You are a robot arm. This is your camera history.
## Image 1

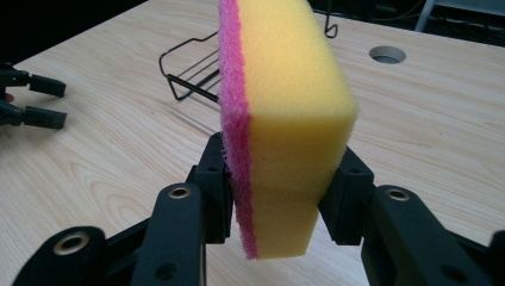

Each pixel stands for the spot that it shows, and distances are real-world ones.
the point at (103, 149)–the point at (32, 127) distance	0.127m
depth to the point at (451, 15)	1.666m
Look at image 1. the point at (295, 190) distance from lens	0.077m
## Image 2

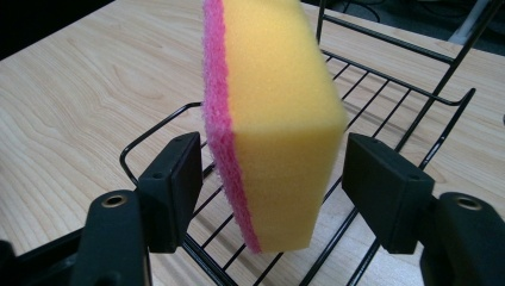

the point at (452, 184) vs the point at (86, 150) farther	the point at (86, 150)
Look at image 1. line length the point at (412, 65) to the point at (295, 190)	0.363m
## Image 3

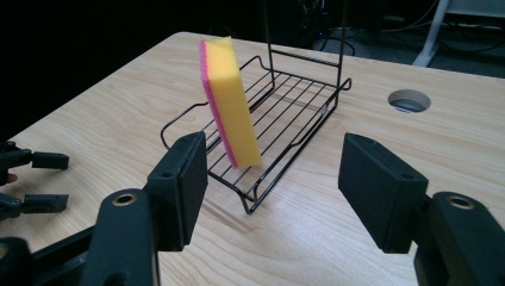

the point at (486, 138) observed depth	0.278m
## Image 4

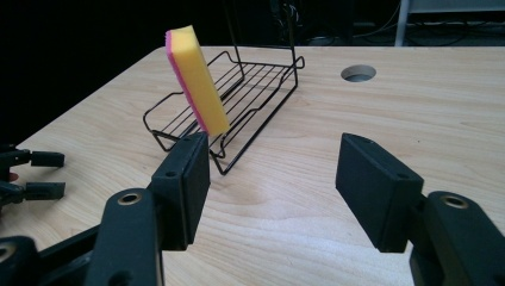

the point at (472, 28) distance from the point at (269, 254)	2.115m
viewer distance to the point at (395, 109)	0.316m
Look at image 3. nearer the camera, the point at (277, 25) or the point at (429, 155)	the point at (429, 155)
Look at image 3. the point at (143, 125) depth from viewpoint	0.407m
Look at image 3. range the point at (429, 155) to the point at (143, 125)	0.386m
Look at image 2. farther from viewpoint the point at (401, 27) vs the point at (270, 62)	the point at (401, 27)
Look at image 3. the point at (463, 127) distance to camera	0.294m
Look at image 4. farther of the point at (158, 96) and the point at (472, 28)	the point at (472, 28)
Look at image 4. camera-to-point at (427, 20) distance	1.752m
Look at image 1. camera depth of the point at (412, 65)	0.351m
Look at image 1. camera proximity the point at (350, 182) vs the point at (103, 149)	the point at (350, 182)
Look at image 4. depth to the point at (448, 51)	0.375m
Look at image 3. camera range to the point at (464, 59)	1.442m
